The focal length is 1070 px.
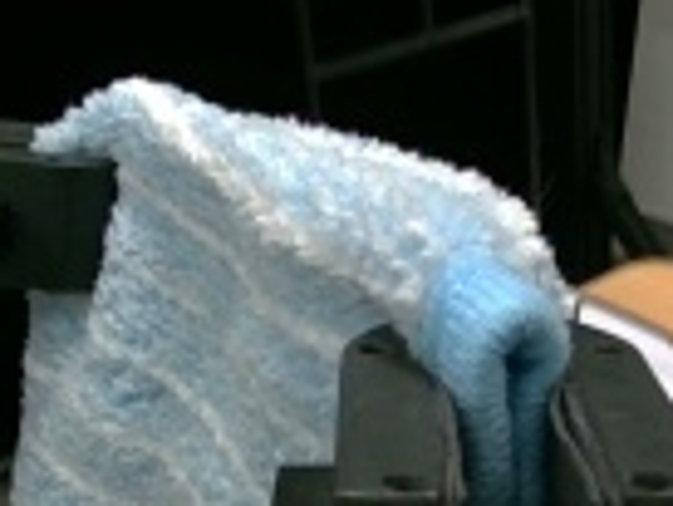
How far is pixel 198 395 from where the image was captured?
163 millimetres

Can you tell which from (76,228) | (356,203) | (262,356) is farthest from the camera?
(76,228)

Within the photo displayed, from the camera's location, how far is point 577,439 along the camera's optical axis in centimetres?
8.6

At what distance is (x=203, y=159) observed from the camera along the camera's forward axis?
6.26 inches

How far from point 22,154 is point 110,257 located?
0.03 m

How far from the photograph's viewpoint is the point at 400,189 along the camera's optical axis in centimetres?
11.9

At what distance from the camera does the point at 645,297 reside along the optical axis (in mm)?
629

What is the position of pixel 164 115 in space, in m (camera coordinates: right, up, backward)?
(-0.026, 0.021, -0.167)

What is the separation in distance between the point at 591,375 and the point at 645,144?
183.5cm

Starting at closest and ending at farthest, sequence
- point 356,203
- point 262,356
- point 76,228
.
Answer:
1. point 356,203
2. point 262,356
3. point 76,228

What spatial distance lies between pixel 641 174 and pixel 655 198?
2.01 inches

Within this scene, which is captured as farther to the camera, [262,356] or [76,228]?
[76,228]

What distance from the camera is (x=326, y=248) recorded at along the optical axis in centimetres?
12.6

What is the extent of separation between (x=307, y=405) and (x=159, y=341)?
1.50 inches

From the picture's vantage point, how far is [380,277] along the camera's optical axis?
0.11 m

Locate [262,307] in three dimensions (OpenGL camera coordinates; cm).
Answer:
(-1.0, -0.8, -14.7)

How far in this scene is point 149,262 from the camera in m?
0.17

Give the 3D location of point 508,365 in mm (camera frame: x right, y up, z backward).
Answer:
(16, -10, -96)

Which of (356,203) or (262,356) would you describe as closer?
(356,203)

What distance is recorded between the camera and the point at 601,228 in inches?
61.68

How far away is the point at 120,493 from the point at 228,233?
0.162 ft

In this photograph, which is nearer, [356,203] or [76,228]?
[356,203]

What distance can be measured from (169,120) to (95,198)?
0.03 metres
